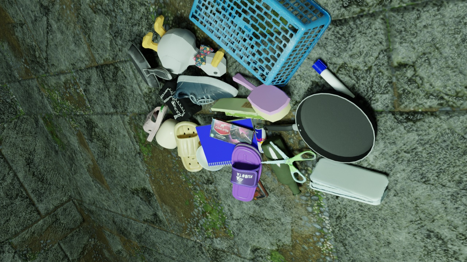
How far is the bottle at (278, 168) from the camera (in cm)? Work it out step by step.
Opposite edges: (268, 137), (297, 194)
Real size across the line of sight: about 20.8 cm
Size in pixels = sqrt((297 - 268)^2 + (194 - 137)^2) = 64 px
Focal length: about 330 px
Depth = focal length * real size / size in pixels = 330 * 20.8 / 64 = 107.2 cm
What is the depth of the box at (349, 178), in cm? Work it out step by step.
Opposite edges: (311, 172), (385, 191)
Real size across the line of sight: about 21.8 cm
Size in pixels = sqrt((385 - 311)^2 + (191 - 172)^2) = 76 px
Depth = focal length * real size / size in pixels = 330 * 21.8 / 76 = 94.7 cm
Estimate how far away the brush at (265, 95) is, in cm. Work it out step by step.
Opposite edges: (233, 76), (286, 114)
Real size across the line of sight: about 19.6 cm
Size in pixels = sqrt((286 - 233)^2 + (114 - 76)^2) = 65 px
Depth = focal length * real size / size in pixels = 330 * 19.6 / 65 = 99.5 cm
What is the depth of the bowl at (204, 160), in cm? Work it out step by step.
Opposite edges: (197, 148), (220, 169)
Real size across the line of sight: about 11.7 cm
Size in pixels = sqrt((220 - 197)^2 + (169 - 148)^2) = 31 px
Depth = focal length * real size / size in pixels = 330 * 11.7 / 31 = 124.5 cm
